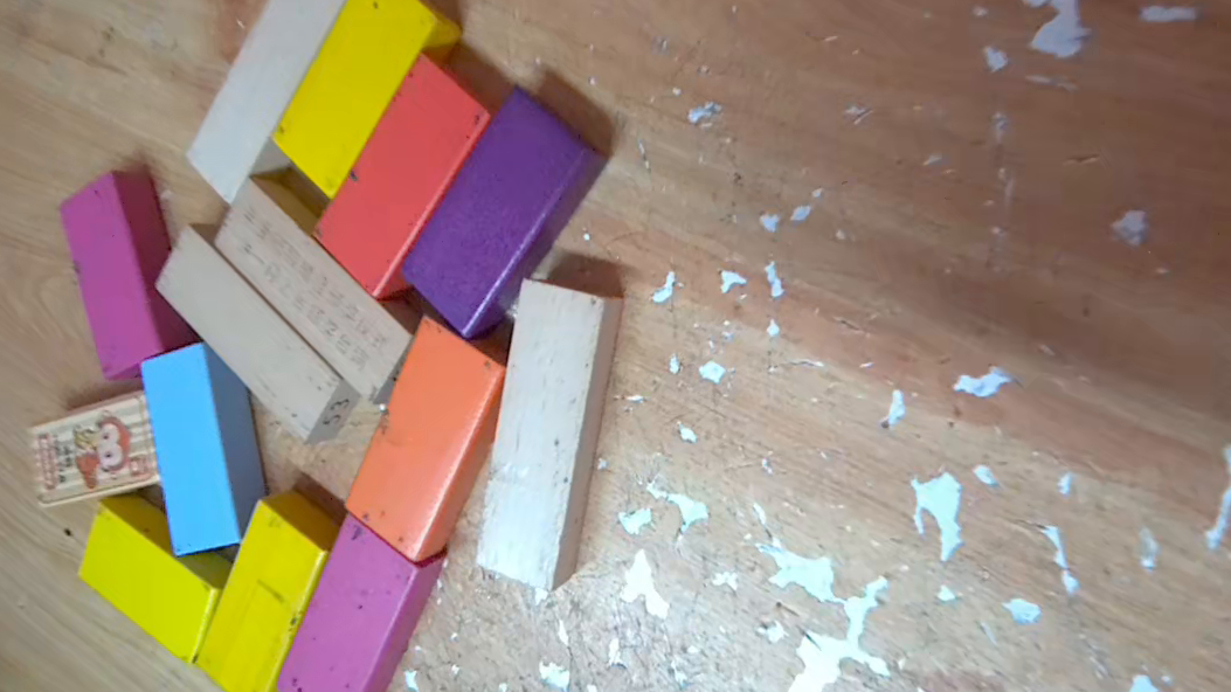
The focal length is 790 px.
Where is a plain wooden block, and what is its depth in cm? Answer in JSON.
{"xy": [351, 327], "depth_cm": 23.0}
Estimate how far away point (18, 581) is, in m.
0.30
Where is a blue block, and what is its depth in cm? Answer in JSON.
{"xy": [195, 395], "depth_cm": 25.0}
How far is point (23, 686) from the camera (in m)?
0.30
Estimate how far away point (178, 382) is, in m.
0.25
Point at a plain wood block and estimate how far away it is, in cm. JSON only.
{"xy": [569, 323], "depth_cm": 20.7}
